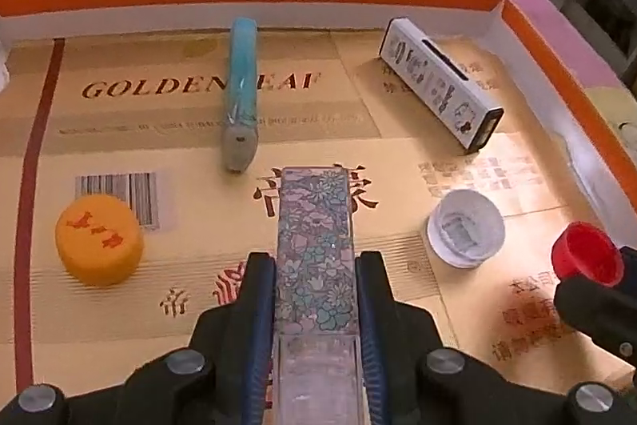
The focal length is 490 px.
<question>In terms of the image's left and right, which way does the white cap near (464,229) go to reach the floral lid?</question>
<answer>left</answer>
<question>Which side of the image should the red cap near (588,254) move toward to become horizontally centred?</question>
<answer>left</answer>
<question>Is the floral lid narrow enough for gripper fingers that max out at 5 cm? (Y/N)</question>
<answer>Y</answer>
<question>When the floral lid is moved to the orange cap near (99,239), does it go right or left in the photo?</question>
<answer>left</answer>
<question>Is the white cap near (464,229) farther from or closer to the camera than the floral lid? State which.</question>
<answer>farther</answer>
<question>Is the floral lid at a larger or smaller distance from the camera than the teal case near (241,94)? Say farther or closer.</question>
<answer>closer</answer>
